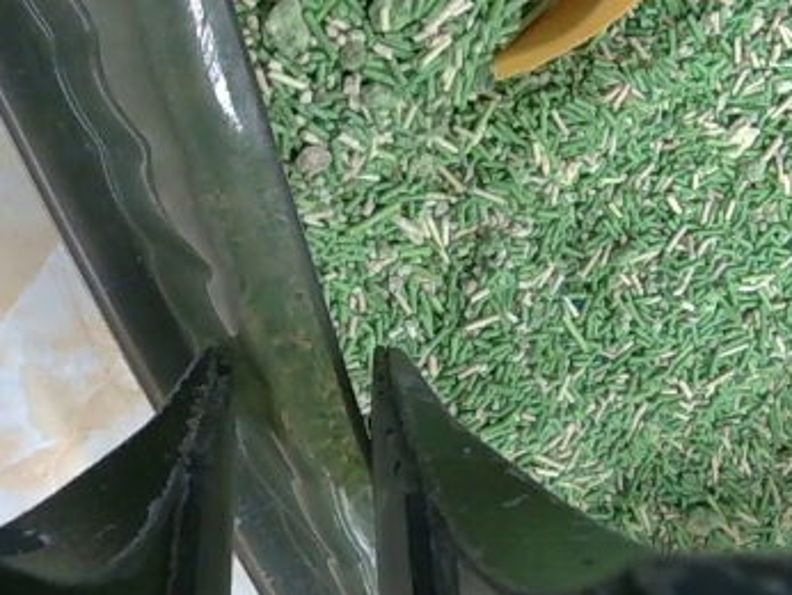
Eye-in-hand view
(1) How far should I advance the hand so its fingertips are level with the green litter at (701, 266)? Answer in millimeters. Just the number.
Solution: 69
(2) Which way is the green litter at (701, 266), left or right of the gripper jaws?
Solution: right
